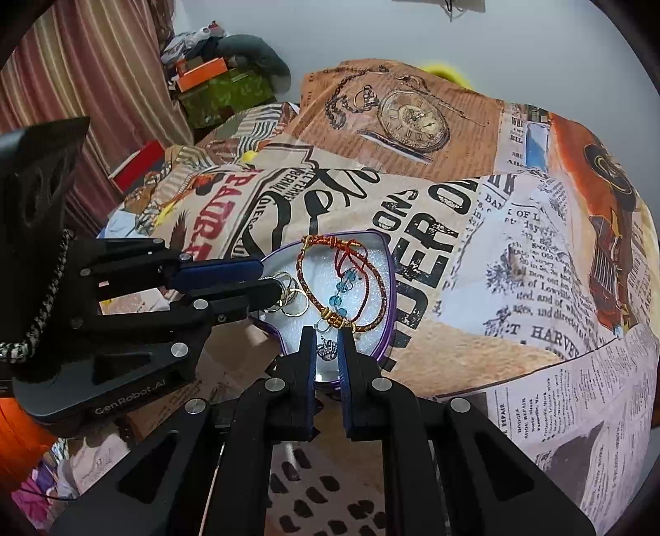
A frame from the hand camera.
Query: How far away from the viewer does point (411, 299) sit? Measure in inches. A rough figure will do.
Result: 7 inches.
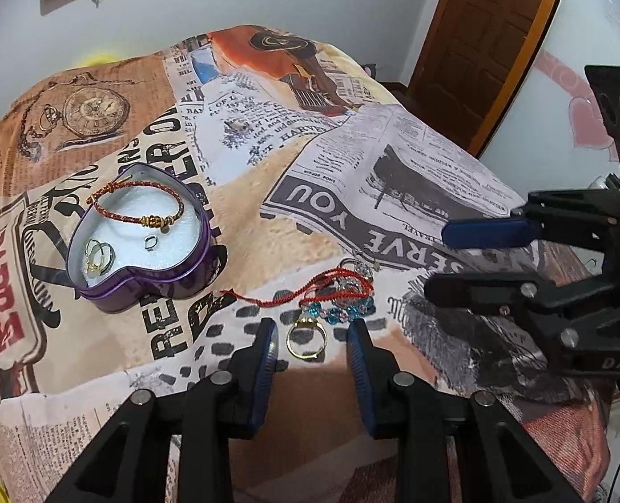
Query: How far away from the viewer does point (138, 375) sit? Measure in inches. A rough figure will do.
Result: 5 inches.
